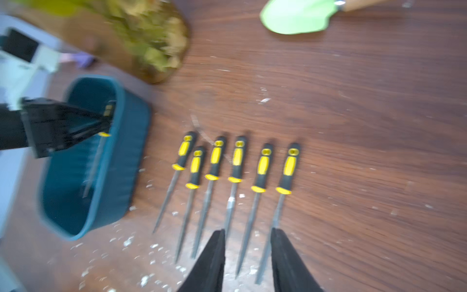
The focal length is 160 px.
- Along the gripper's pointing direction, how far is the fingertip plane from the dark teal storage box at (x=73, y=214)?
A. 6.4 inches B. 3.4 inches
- A
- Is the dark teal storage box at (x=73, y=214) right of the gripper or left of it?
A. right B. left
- B
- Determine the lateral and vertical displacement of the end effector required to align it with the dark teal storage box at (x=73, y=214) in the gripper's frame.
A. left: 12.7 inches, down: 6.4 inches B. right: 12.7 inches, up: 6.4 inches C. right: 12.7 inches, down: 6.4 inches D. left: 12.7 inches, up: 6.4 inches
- A
